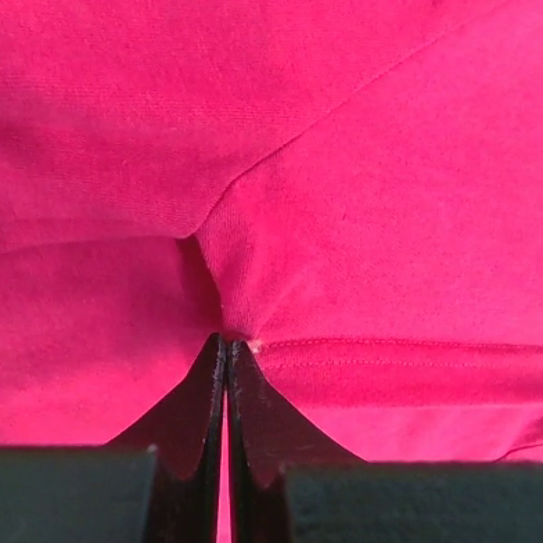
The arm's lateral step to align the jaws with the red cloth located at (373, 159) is 1.5 in to the right.
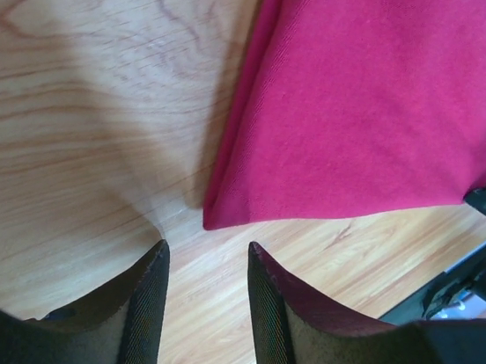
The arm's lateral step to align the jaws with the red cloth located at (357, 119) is 2.6 in to the right.
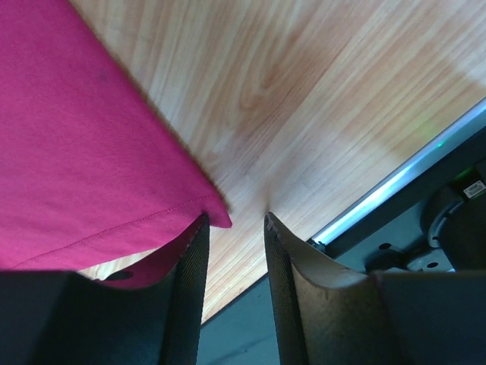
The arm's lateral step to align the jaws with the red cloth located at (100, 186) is 2.4 in to the left.
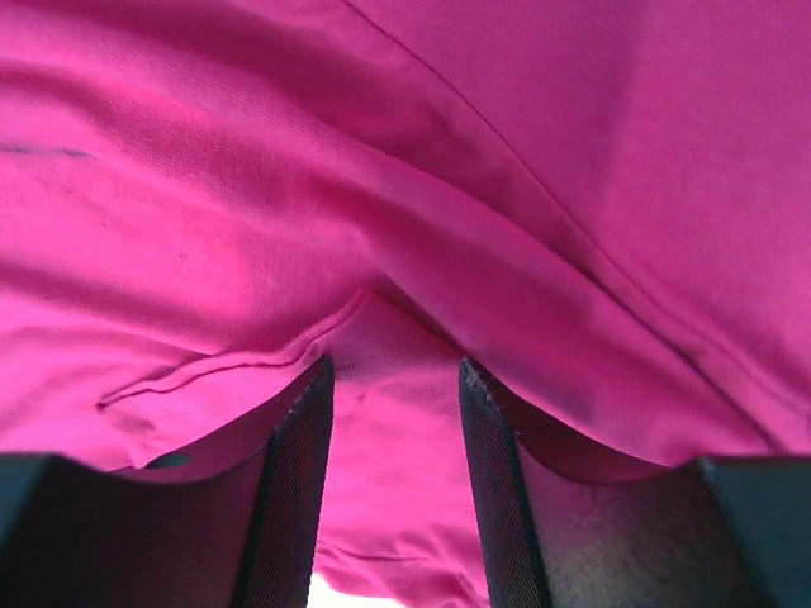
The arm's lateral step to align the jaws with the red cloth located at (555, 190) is 1.5 in to the right.
